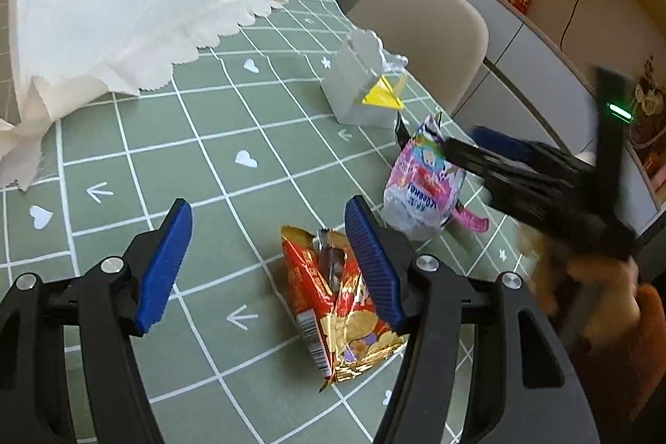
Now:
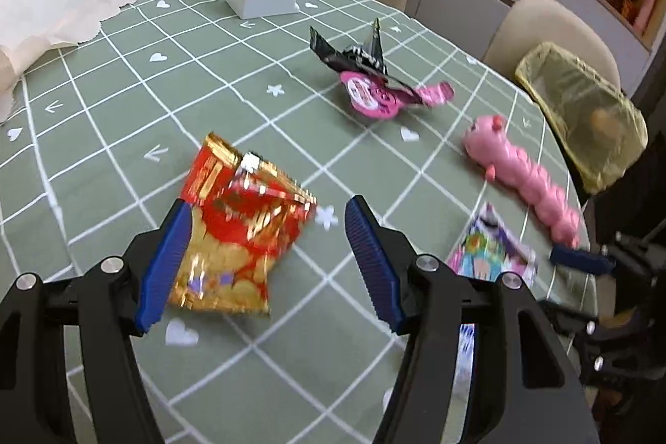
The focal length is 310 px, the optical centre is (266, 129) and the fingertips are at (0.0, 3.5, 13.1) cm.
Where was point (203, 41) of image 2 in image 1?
[298, 148]
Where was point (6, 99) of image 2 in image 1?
[32, 152]
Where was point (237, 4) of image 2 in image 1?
[340, 104]
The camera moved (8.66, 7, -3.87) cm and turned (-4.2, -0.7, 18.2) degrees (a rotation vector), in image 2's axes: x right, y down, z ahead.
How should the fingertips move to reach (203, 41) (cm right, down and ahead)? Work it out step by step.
Same point in image 1: (298, 148)
Lens distortion: small
With the camera's turn undone = (298, 148) rotated by (4.2, 0.7, -18.2) degrees = (303, 114)
Shift in x = 303 - 203 = 100 px
Pixels from centre = 303 - 266 = 37 px
Depth = (focal length * move right - pixels from centre * move ahead) / shift = (310 * 8.66 - 37 * (-3.87)) / 100 = (2684.6 - (-143.19)) / 100 = 2827.79 / 100 = 28.3 cm
Right of the camera ~ -6.0 cm
Down from the camera ~ -8.3 cm
From the fingertips = (right, down, depth) - fingertips = (-6.0, -8.3, 28.3) - (0.0, 3.5, 13.1) = (-6.0, -11.8, 15.2) cm
If I closed now, would that point be between the fingertips? no
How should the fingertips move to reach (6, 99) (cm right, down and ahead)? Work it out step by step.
Same point in image 1: (32, 152)
Lens distortion: too large to triangulate
Estimated depth ~ 18.9 cm
Right of the camera ~ -21.7 cm
Down from the camera ~ -2.5 cm
From the fingertips = (right, down, depth) - fingertips = (-21.7, -2.5, 18.9) - (0.0, 3.5, 13.1) = (-21.7, -6.0, 5.8) cm
If I closed now, would that point be between the fingertips? no
